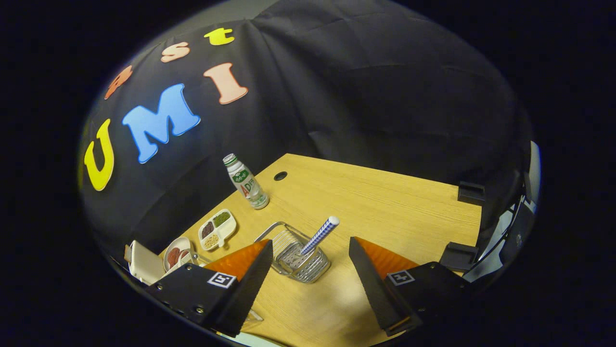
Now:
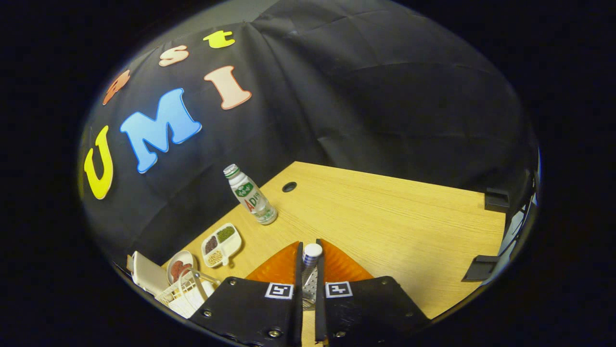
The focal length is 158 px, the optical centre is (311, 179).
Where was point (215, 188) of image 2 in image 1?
[212, 177]
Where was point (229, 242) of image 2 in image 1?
[225, 225]
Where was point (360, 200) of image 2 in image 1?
[342, 188]
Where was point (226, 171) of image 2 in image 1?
[225, 160]
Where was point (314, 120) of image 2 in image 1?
[306, 116]
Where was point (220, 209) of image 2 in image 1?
[216, 197]
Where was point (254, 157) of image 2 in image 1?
[249, 149]
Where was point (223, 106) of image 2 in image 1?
[221, 101]
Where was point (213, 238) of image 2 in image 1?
[210, 223]
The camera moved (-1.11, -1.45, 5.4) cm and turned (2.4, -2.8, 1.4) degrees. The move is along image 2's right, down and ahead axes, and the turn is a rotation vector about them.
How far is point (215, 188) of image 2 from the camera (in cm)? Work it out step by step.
In image 1: (212, 177)
Lens distortion: too large to triangulate
Depth ≈ 60.1 cm
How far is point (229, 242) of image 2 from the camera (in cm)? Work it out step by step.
In image 1: (225, 225)
Lens distortion: too large to triangulate
Depth ≈ 35.2 cm
